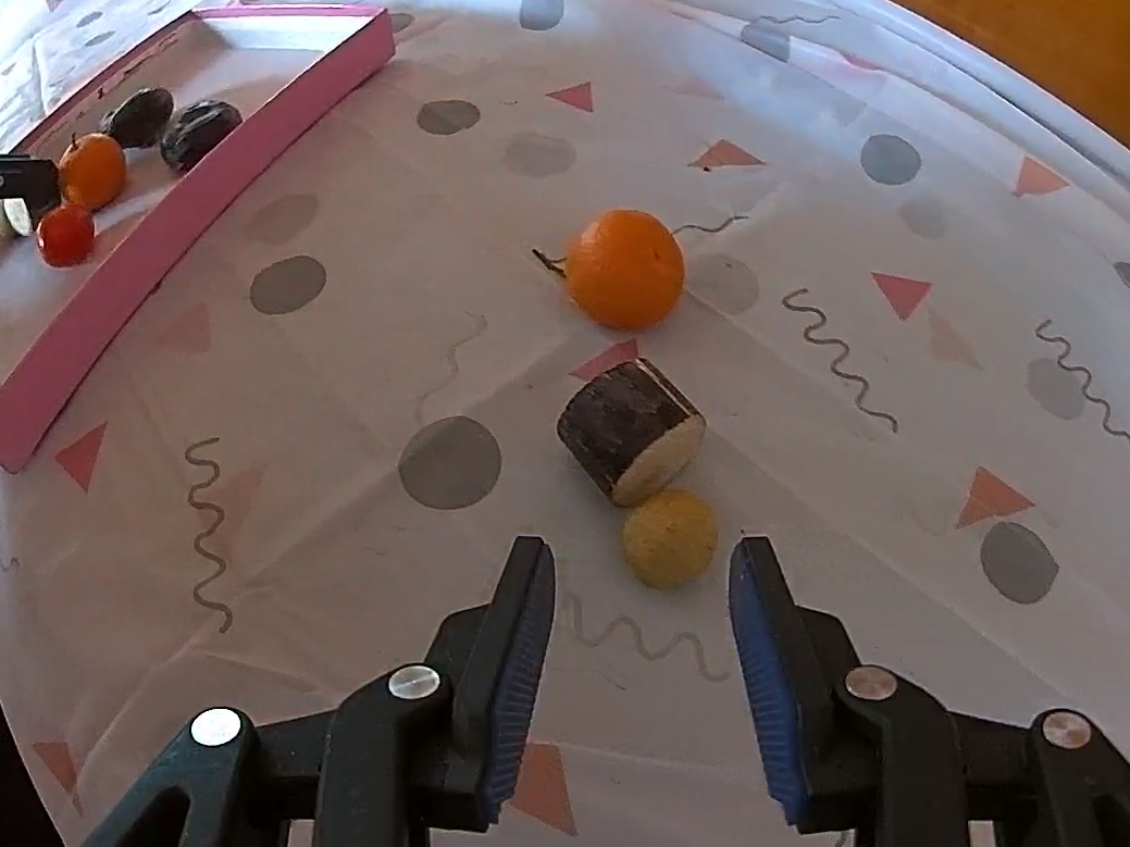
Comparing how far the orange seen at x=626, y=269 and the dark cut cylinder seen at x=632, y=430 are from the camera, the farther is the orange.
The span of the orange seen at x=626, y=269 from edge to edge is 4 cm.
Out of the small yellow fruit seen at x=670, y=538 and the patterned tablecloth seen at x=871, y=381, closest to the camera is the small yellow fruit.
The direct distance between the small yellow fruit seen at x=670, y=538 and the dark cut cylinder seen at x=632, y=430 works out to 3 cm.
